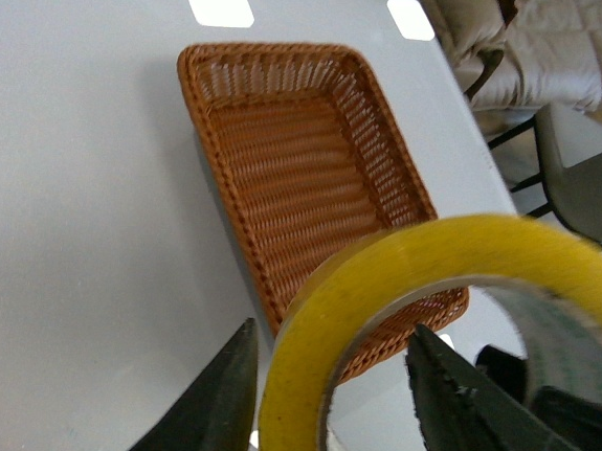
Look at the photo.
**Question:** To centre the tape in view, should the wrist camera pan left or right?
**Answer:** right

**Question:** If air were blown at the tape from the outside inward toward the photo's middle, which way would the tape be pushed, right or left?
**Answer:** left

